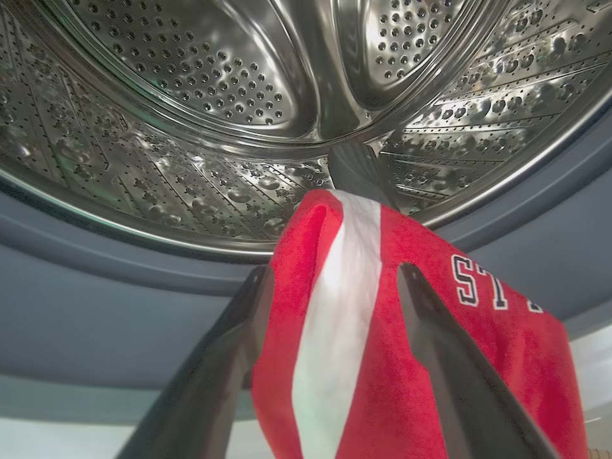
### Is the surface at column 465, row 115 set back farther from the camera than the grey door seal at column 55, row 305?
yes

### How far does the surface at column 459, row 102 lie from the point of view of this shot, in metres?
approximately 0.381m

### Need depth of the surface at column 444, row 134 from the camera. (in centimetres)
approximately 38.9cm

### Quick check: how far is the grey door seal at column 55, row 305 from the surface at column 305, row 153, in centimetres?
approximately 34.7cm

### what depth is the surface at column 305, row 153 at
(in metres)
approximately 0.444m

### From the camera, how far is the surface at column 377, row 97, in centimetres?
approximately 43.5cm

